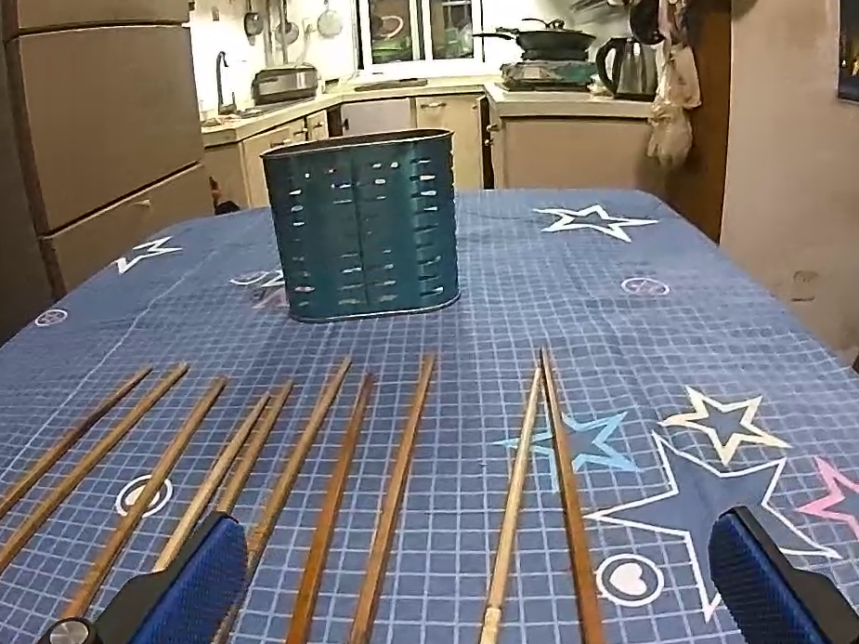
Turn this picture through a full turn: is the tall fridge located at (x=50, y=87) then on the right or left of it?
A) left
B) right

A

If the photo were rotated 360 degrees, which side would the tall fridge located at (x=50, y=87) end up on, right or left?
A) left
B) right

A

